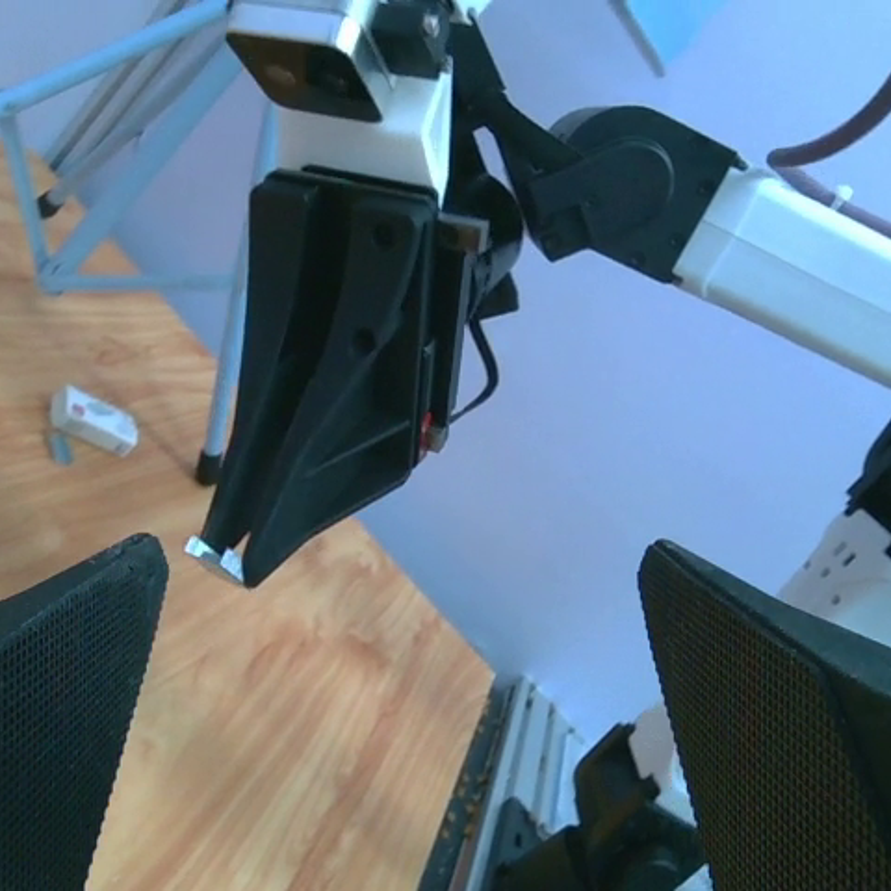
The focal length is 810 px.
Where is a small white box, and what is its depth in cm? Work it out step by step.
Pixel: (86, 418)
Opposite edges: (52, 402), (136, 442)
Span in the image = √((136 - 52)² + (442 - 402)²) = 93 px
Actual span ≈ 6.0 cm
Depth = focal length · actual span / span in the image = 810 · 6.0 / 93 = 52.3 cm
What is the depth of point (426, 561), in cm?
83.0
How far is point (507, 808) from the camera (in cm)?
60.6
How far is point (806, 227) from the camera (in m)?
0.329
